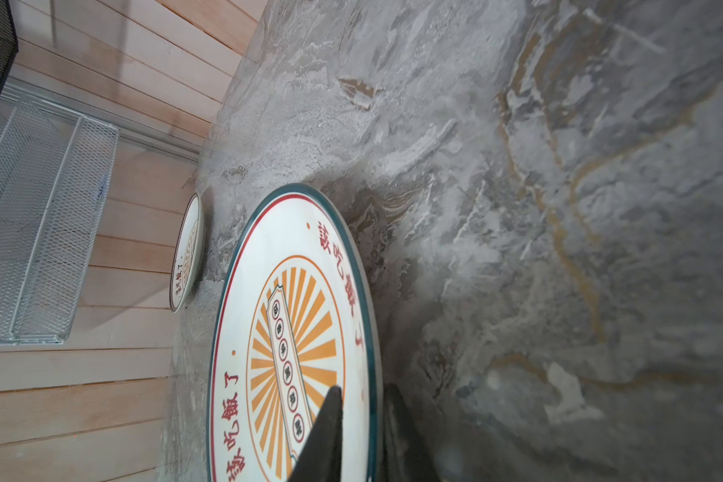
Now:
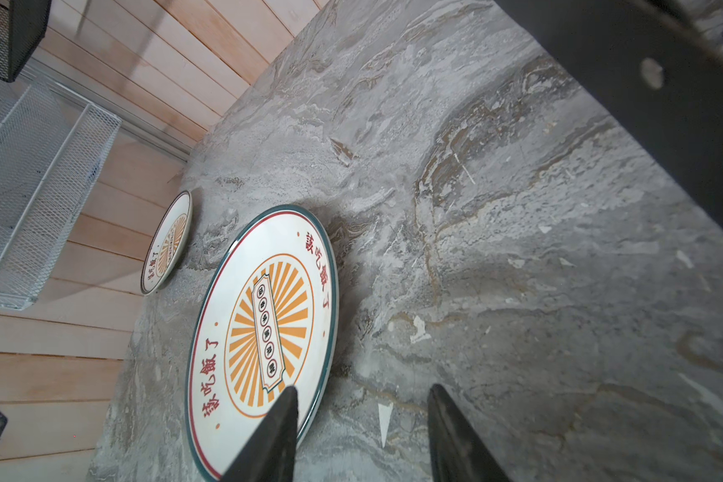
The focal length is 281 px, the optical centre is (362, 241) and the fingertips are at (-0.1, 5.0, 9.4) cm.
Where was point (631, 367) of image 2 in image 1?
out of view
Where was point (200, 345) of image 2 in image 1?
[219, 382]
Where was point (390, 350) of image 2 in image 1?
[501, 429]
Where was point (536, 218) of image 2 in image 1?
out of view
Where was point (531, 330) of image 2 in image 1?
out of view
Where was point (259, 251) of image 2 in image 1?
[267, 255]
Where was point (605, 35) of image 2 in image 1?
out of view
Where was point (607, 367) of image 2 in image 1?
out of view
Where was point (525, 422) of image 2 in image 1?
out of view
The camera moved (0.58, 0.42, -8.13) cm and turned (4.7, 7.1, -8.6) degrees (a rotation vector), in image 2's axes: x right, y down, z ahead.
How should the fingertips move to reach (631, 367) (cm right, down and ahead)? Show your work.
In image 1: out of view, so can't triangulate
Depth: about 10.0 cm
Right of the camera: about 9.7 cm
Down from the camera: about 4.2 cm
From the fingertips = (right, down, depth) - fingertips = (9.7, 4.2, 10.0) - (-0.1, 5.0, 9.4) = (9.8, -0.8, 0.6) cm
Would closing now pinch that exact spot? no
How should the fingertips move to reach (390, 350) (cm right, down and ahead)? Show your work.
In image 1: (501, 429)
Lens distortion: small
With the camera's turn undone = (501, 429) rotated by (-4.7, -7.1, 8.6) degrees = (436, 471)
Shift in y = 471 - 350 = 121 px
Pixels from centre = 471 - 241 = 230 px
Depth = (focal length * move down - pixels from centre * move ahead) / shift = (281 * 0.42 - 230 * (-8.13)) / 121 = (118.02 - (-1869.9)) / 121 = 1987.92 / 121 = 16.4 cm
Right of the camera: about 1.7 cm
Down from the camera: about 6.0 cm
From the fingertips = (right, down, depth) - fingertips = (1.7, 6.0, 16.4) - (-0.1, 5.0, 9.4) = (1.8, 1.0, 7.0) cm
Would closing now pinch that exact spot? no
